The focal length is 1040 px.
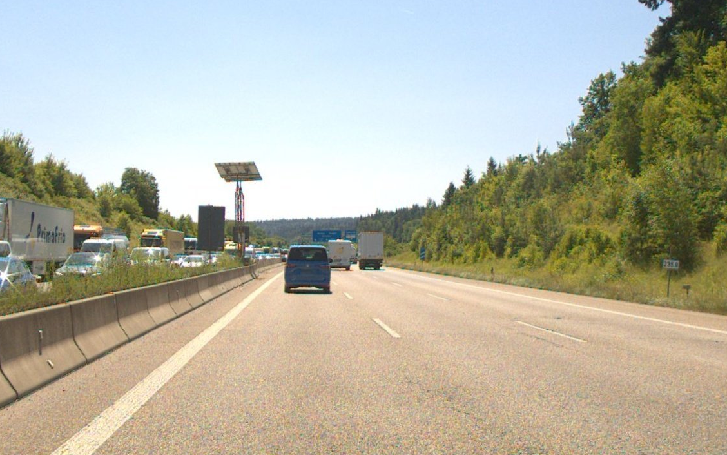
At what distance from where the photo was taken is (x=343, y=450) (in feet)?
26.2

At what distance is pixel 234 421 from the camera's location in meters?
9.24

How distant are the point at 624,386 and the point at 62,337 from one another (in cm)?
701

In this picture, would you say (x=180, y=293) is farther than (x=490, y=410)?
Yes

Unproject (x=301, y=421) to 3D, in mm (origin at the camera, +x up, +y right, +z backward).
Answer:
(-1678, -564, -9394)

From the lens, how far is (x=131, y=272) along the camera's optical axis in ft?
72.2

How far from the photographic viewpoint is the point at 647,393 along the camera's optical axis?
11.8m

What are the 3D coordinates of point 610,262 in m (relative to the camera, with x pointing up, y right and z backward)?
(-1.82, 13.55, -57.89)

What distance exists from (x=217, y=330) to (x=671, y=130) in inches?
2408

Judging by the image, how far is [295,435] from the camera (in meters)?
8.65

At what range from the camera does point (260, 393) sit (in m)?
11.2

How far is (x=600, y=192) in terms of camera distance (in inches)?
3182

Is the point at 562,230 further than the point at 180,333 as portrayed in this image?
Yes

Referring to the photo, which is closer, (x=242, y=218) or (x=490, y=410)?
(x=490, y=410)

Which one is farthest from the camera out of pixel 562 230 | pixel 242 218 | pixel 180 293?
pixel 562 230

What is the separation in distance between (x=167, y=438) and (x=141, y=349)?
305 inches

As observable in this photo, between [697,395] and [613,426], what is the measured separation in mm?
2726

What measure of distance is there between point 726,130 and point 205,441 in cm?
5823

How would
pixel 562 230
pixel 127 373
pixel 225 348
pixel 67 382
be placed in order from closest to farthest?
1. pixel 67 382
2. pixel 127 373
3. pixel 225 348
4. pixel 562 230

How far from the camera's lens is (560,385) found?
40.7 feet

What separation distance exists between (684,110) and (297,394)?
216 ft

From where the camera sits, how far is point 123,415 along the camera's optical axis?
31.3 ft

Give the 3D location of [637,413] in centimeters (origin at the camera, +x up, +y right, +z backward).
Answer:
(-173, 266, -1023)
